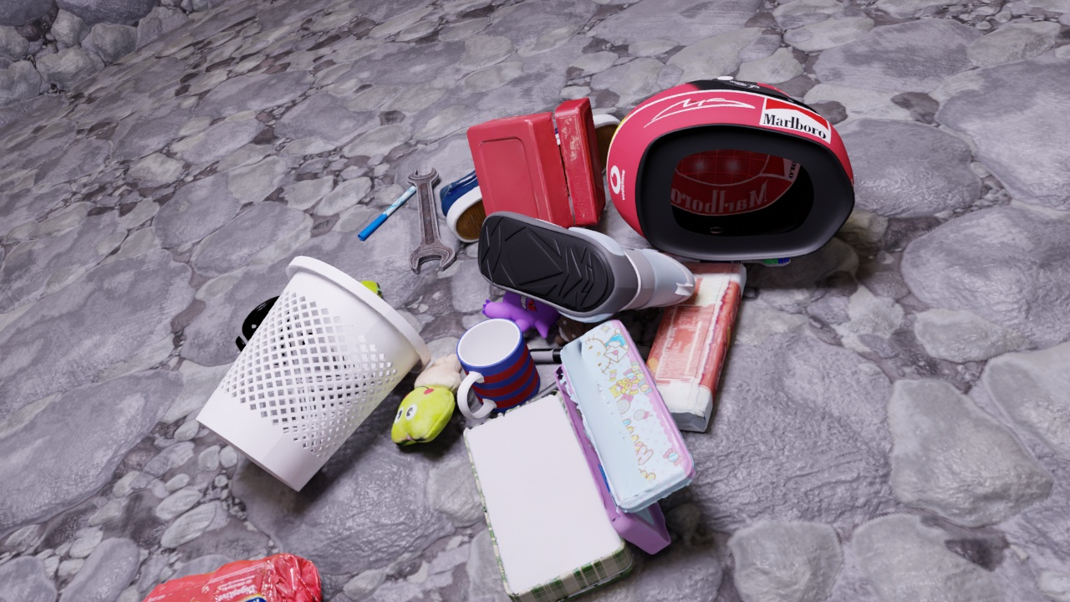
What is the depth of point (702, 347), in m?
0.805
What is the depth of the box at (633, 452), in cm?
71.4
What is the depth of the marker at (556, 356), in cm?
86.8
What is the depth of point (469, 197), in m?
1.069
